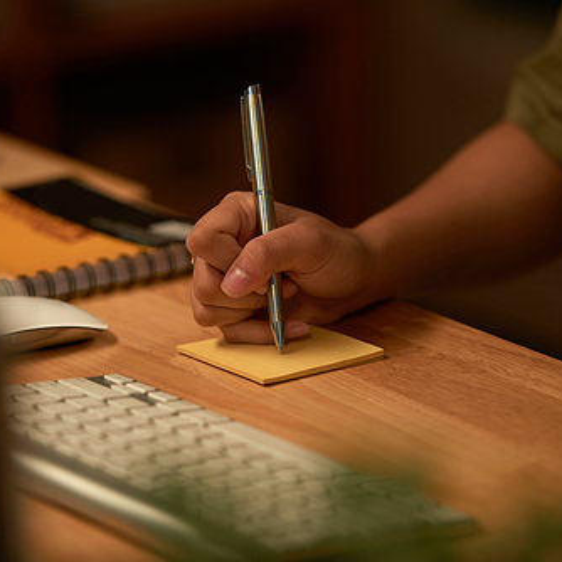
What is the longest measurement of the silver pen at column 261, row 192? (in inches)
Roughly 5.4in
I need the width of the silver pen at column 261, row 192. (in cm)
Roughly 0.9cm
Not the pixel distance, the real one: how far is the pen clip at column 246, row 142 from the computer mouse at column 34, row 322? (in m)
Roughly 0.145m
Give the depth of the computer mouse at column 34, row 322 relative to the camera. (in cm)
Roughly 72.7cm
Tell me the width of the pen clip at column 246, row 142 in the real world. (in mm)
Roughly 4mm
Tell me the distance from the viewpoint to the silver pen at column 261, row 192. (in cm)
Roughly 75.6cm
